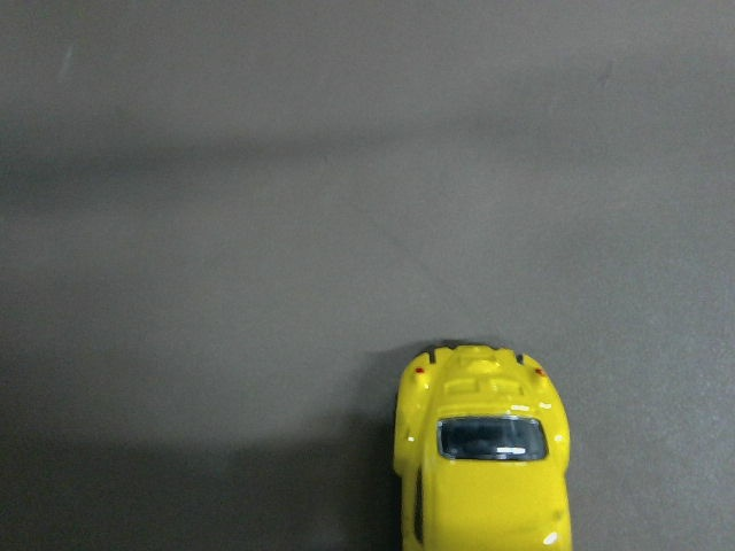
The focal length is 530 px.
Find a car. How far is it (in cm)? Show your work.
Position in the image: (480, 431)
Opposite edges: (394, 447), (569, 447)
Span in pixels = 569 − 394 = 175 px
True span ≈ 4.4 cm
Distance from the camera = focal length × true span / span in pixels = 530 × 4.4 / 175 = 13.3 cm
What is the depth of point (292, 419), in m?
0.162
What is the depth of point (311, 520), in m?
0.159
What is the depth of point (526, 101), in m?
0.169
